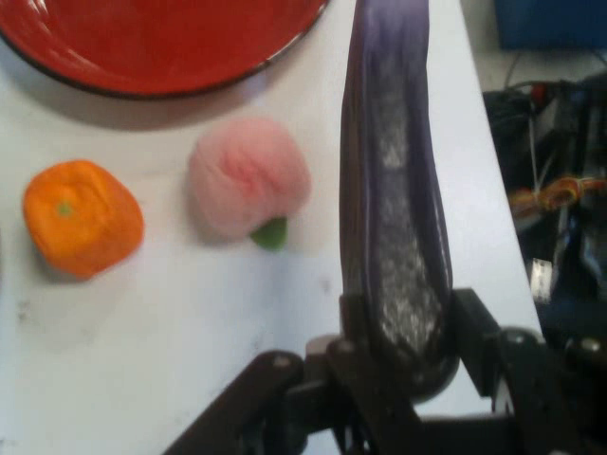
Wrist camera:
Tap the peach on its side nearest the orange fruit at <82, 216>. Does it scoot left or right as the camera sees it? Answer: right
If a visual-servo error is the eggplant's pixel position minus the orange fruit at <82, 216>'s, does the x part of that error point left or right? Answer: right
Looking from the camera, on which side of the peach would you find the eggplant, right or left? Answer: right
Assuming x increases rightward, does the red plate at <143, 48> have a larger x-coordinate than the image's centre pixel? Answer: no
